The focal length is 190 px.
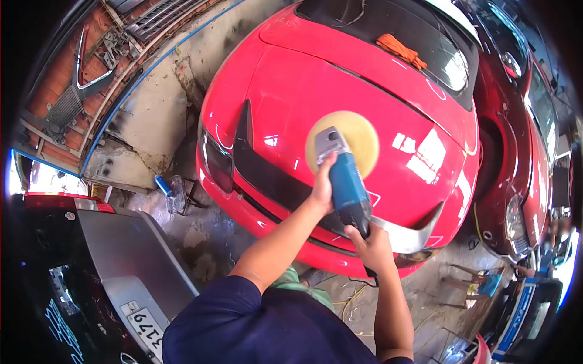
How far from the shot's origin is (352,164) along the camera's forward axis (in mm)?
423

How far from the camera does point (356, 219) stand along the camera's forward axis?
15.75 inches

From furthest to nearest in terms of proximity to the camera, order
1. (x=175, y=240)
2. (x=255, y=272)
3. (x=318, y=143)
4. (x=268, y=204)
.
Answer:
(x=175, y=240) → (x=268, y=204) → (x=318, y=143) → (x=255, y=272)

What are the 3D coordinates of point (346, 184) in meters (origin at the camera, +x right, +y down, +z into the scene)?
(0.108, -0.002, 0.412)

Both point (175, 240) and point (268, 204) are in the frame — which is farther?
point (175, 240)

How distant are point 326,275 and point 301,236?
110.9cm

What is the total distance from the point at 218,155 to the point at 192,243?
103.7 cm

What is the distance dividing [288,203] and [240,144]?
26.7cm

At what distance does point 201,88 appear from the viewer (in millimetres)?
1395

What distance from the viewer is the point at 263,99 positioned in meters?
1.210

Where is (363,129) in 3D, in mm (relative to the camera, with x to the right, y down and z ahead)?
(183, -157, 483)

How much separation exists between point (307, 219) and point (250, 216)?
43.5 centimetres

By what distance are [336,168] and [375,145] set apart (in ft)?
0.558

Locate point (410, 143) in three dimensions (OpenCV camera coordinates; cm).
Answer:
(38.5, -14.6, 54.9)

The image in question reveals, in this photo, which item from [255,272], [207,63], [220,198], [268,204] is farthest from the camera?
[207,63]

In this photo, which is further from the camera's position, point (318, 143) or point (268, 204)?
point (268, 204)

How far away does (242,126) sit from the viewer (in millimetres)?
648

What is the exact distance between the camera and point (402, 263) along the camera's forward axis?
775 mm

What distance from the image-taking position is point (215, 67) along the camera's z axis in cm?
136.0

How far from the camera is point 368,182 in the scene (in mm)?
831

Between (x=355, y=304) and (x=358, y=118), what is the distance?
150.7cm

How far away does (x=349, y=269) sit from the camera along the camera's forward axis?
0.869 m

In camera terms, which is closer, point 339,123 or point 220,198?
point 339,123
